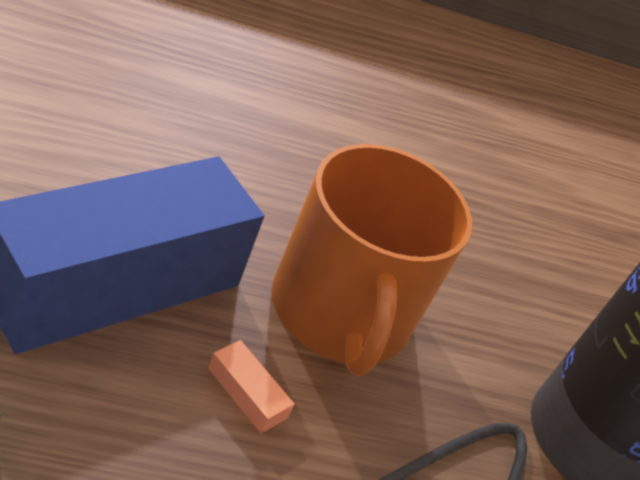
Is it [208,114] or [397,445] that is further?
[208,114]

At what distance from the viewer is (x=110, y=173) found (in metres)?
0.585

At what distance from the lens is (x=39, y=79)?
628 millimetres

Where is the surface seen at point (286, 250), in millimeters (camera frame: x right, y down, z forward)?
(-19, 6, 538)

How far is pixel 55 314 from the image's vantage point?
0.467m

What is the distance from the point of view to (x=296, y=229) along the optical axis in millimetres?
523

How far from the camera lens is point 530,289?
63.2 centimetres

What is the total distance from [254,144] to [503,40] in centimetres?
33.4

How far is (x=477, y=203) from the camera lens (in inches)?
26.83

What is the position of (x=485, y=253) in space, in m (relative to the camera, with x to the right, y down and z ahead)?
(0.115, 0.009, 0.644)

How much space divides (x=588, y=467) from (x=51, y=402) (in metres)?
0.290

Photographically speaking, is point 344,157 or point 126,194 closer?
point 126,194

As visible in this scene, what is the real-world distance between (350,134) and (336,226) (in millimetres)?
225

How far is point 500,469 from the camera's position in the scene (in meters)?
0.516

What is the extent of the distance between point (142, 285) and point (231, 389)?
0.239ft

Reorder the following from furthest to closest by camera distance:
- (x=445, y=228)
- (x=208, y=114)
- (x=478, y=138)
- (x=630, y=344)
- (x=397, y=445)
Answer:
(x=478, y=138) → (x=208, y=114) → (x=445, y=228) → (x=397, y=445) → (x=630, y=344)

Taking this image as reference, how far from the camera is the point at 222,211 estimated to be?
504 millimetres
